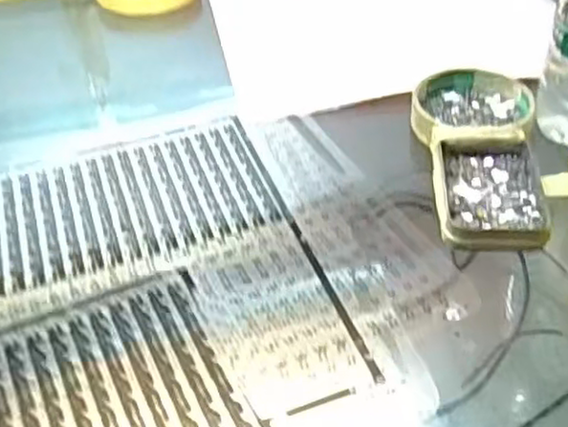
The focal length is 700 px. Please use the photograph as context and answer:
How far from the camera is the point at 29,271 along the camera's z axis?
1.262ft

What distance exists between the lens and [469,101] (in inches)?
19.17

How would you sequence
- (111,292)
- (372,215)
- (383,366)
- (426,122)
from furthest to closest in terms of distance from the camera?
(426,122)
(372,215)
(111,292)
(383,366)

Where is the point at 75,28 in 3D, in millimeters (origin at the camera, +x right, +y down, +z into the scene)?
(-206, -183, 711)

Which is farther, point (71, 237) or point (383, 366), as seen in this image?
point (71, 237)

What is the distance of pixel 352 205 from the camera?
1.371 feet

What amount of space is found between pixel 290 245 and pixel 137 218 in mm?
93

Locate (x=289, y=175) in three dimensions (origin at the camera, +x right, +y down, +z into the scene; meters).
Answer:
(0.004, -0.024, 0.440)

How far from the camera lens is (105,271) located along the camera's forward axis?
1.256ft

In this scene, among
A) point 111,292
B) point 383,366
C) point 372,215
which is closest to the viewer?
point 383,366

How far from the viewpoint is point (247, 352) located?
0.337 m

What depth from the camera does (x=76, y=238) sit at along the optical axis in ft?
1.320

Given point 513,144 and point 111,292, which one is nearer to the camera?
point 111,292

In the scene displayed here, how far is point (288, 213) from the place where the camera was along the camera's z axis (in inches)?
16.32

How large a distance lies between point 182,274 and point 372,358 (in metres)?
0.114

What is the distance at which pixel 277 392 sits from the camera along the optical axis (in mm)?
321

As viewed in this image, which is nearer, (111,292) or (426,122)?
(111,292)

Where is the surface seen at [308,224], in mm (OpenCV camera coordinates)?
(14, 7, 406)

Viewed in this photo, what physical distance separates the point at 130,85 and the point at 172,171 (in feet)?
1.100

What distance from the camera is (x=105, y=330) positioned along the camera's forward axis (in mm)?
350

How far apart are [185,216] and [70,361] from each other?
112mm

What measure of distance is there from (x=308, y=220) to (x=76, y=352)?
0.146m

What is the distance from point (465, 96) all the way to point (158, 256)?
0.807 ft
